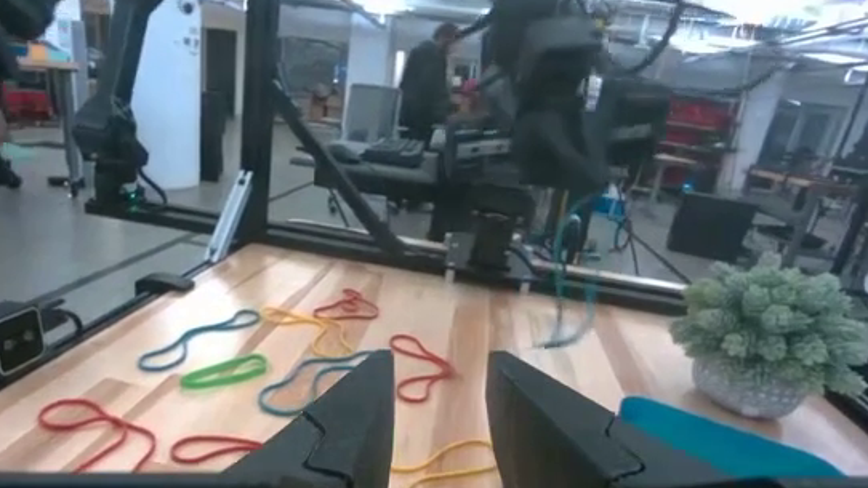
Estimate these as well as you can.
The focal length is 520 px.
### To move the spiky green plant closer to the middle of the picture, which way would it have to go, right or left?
Left.

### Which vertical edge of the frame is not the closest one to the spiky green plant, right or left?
Left.

